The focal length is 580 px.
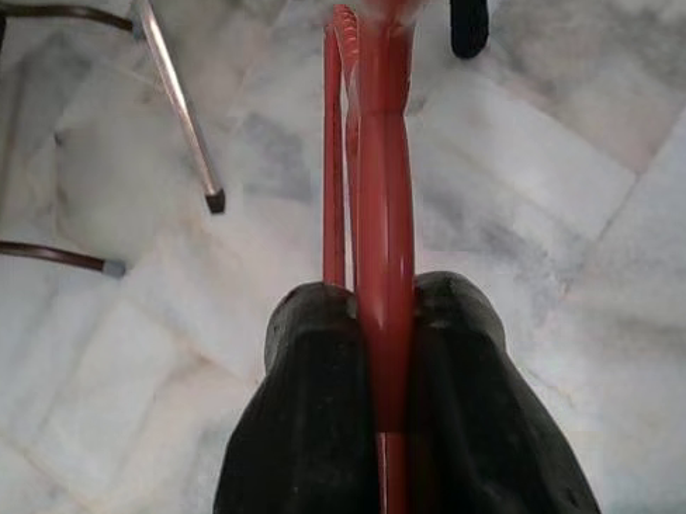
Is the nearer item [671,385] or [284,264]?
[671,385]

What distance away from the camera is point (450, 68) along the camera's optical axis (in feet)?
2.749

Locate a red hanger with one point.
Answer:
(378, 190)

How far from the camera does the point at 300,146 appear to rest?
2.766 ft

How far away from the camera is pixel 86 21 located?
3.445ft

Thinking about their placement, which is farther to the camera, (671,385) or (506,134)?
(506,134)

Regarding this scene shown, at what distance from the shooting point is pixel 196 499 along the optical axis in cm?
70.6

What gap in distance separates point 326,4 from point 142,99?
339 millimetres

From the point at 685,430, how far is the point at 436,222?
374 millimetres

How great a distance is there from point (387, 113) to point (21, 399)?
0.905 meters

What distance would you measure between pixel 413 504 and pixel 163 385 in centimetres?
75.6

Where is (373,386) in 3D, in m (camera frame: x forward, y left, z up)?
(0.075, -0.004, -0.017)

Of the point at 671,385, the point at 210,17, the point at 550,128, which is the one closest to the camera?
the point at 671,385

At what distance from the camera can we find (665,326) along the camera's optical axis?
0.663 metres

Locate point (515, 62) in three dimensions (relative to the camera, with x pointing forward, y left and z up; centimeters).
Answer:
(82.0, -24.8, 27.9)

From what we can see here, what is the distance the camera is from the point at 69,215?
0.900 m

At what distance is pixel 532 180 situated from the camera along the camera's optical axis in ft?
2.468

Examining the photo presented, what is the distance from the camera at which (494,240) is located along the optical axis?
2.410ft
